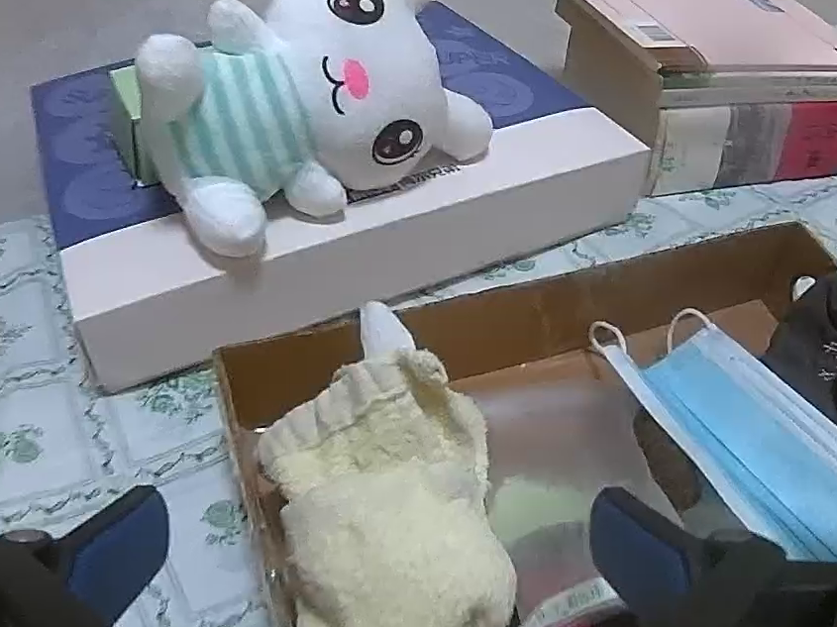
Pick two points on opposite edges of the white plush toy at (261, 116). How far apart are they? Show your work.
Physical size ≈ 15.3 cm
Edge pixels: (153, 164), (429, 43)
Apparent size = √((429 − 153)² + (164 − 43)²) = 301 px
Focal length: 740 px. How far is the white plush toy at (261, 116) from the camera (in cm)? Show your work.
Distance from the camera = focal length × physical size / apparent size = 740 × 15.3 / 301 = 37.6 cm
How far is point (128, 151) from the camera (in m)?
0.393
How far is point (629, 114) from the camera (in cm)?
49.9
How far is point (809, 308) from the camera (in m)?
0.346
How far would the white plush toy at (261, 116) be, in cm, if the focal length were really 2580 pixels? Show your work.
Distance from the camera = focal length × physical size / apparent size = 2580 × 15.3 / 301 = 131.1 cm
